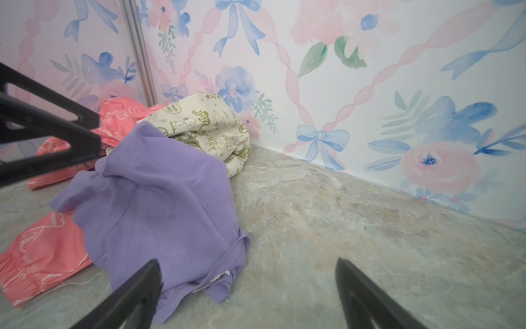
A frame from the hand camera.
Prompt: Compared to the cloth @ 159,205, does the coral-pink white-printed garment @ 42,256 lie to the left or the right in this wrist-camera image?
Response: left

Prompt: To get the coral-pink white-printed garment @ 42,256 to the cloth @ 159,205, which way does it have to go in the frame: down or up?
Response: up

